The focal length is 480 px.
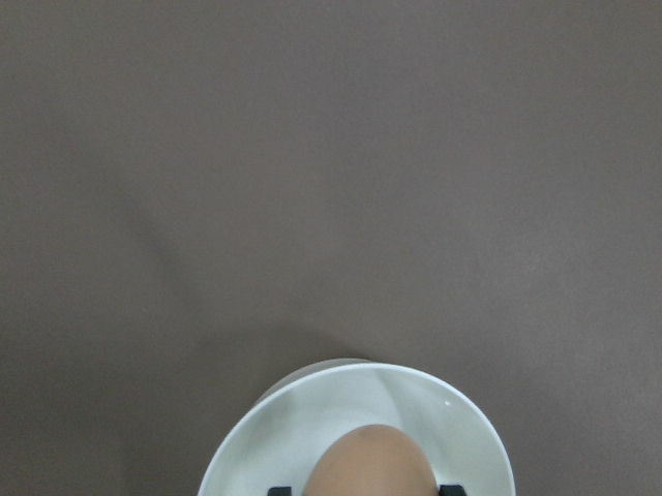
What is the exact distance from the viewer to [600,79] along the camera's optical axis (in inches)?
9.56

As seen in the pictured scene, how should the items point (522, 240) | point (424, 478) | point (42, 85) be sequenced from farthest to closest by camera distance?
1. point (522, 240)
2. point (42, 85)
3. point (424, 478)

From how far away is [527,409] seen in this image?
9.60 inches

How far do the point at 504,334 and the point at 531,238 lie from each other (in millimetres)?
50

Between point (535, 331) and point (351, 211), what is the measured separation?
11.2 cm

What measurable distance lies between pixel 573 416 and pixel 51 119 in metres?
0.285

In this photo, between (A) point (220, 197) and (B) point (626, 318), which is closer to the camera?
(A) point (220, 197)

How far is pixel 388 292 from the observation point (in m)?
0.228

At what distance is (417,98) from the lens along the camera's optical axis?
8.93 inches

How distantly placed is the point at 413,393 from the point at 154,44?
0.627ft

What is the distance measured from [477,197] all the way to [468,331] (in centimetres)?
6.5

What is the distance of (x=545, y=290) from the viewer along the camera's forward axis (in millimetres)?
242

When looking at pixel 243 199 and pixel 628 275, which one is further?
pixel 628 275

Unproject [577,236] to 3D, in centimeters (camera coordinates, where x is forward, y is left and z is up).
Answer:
(24.4, -12.5, 0.8)

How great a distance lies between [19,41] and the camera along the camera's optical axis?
0.650ft

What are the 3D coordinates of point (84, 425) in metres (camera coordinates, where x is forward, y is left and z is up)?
(0.209, 0.107, -0.076)

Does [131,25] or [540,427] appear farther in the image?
[540,427]

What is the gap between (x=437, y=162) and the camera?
229 millimetres

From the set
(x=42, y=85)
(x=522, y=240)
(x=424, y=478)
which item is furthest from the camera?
(x=522, y=240)

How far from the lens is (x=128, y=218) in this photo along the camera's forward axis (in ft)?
0.682

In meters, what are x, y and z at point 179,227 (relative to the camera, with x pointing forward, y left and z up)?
(0.211, 0.067, 0.010)

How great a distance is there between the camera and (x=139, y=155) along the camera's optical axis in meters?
0.208

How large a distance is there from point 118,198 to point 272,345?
9.3 cm
